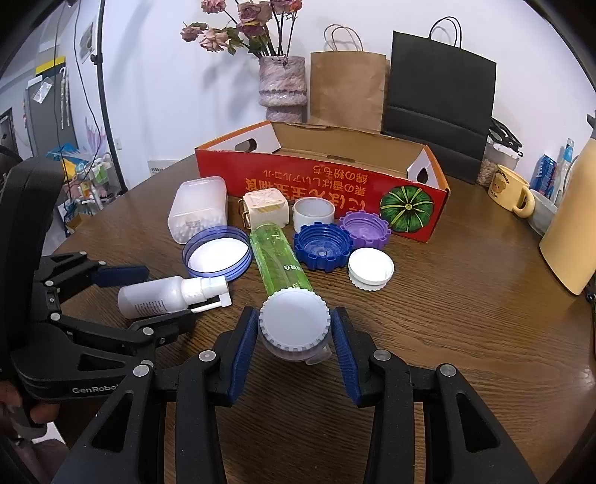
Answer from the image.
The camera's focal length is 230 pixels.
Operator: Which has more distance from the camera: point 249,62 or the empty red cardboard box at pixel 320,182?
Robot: Point 249,62
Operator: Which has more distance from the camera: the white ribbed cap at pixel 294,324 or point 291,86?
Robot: Point 291,86
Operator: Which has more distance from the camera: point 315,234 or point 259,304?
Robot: Point 315,234
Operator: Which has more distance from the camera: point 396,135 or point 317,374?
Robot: Point 396,135
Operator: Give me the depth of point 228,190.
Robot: About 30.4 cm
